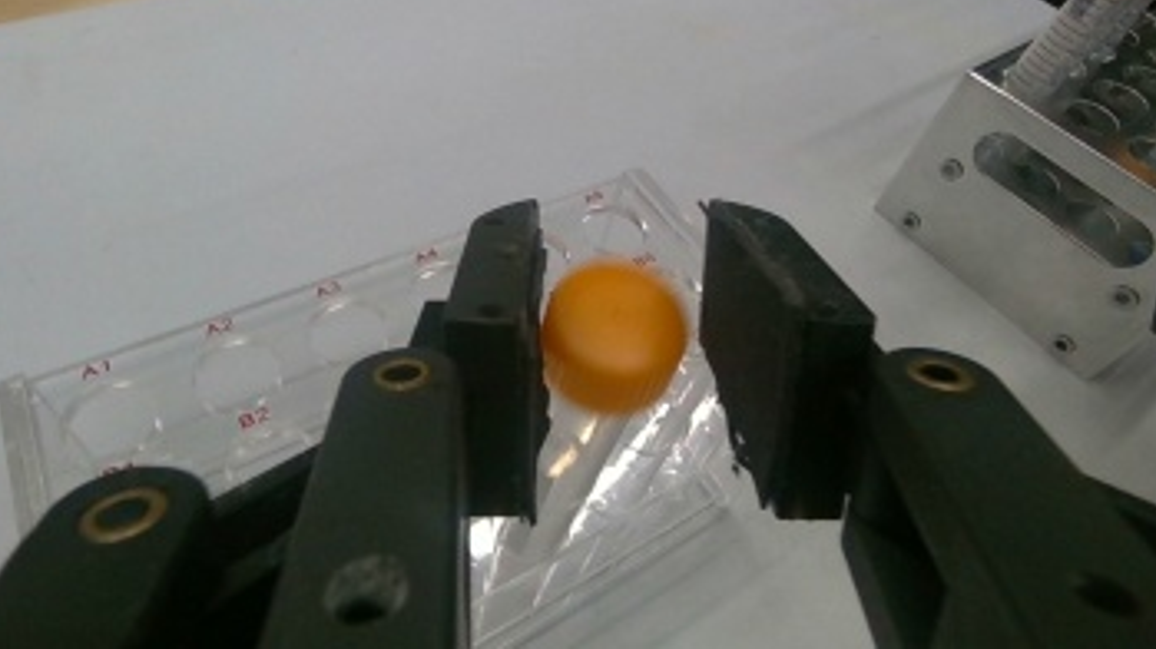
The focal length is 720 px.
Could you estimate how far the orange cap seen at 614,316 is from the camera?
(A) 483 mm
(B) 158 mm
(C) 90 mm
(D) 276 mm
(C)
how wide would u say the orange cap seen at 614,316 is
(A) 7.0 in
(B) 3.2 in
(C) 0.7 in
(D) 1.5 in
(C)
